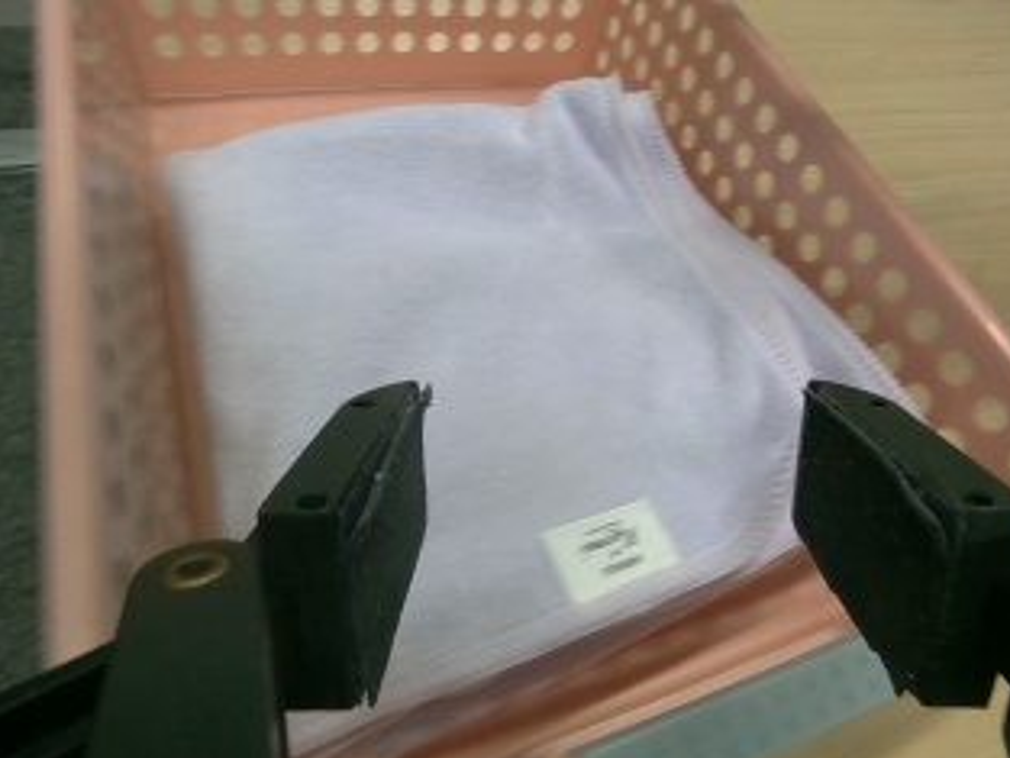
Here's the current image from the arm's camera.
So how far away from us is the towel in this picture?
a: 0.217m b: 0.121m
a: 0.217m

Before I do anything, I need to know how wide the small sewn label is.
0.018m.

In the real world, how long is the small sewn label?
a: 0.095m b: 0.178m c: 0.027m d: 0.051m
c: 0.027m

